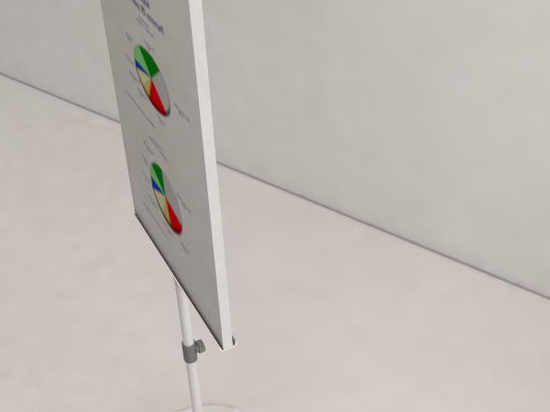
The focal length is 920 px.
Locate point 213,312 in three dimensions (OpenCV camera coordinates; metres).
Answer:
(-0.16, 0.28, 2.41)

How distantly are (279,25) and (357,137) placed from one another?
610 mm

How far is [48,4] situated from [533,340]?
3.07m

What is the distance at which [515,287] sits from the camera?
160 inches

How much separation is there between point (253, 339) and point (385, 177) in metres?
0.96

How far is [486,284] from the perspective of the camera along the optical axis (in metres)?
4.09

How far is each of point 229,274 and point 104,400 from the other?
859 mm

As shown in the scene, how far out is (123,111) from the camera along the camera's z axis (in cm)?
260

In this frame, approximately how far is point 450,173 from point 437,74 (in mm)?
465

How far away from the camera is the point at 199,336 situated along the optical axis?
388cm

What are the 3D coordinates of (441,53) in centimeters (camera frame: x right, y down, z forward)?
(65, -60, 366)

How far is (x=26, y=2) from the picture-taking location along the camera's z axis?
16.8 feet

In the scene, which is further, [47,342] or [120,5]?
[47,342]

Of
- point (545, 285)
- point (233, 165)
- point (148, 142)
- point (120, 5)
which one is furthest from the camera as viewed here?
point (233, 165)

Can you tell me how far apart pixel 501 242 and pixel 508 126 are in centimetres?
58

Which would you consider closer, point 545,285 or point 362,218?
point 545,285

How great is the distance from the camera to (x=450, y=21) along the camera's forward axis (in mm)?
3554

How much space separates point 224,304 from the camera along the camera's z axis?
235 centimetres

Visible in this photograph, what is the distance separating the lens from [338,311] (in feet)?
13.1

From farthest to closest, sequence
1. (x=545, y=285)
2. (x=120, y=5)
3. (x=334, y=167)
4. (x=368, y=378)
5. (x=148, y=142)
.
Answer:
(x=334, y=167) > (x=545, y=285) > (x=368, y=378) > (x=148, y=142) > (x=120, y=5)

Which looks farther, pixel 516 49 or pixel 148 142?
pixel 516 49

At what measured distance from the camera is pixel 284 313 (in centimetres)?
398

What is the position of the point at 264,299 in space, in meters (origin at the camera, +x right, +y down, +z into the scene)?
(-0.05, 0.41, 4.05)
